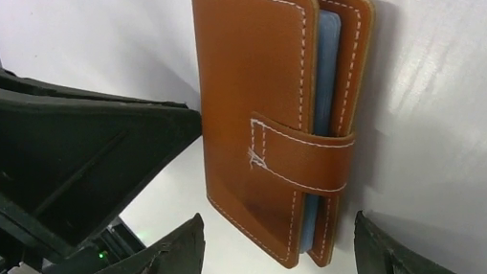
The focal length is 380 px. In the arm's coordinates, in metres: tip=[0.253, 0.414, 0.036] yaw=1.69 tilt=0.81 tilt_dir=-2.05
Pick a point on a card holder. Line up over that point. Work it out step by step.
Card holder: at (254, 20)
Spot straight below the gripper: (279, 226)
Offset right in the image ≈ -0.005 m
Offset up in the image ≈ 0.075 m
Image right, in the arm's axes = (cos(yaw), sin(yaw)) = (cos(1.69), sin(1.69)) = (-0.119, 0.993)
Image up, in the arm's axes = (-sin(yaw), cos(yaw)) = (-0.993, -0.119)
Move = offset right × image right + offset up × image up = -0.005 × (-0.119, 0.993) + 0.075 × (-0.993, -0.119) = (-0.074, -0.014) m
Target = tip + move = (0.253, 0.414) + (-0.074, -0.014) = (0.179, 0.400) m
Length of the move = √((-0.074)² + (-0.014)²) = 0.075 m
Lined up before the move (within 0.02 m)? 0.075 ≥ 0.02, so no
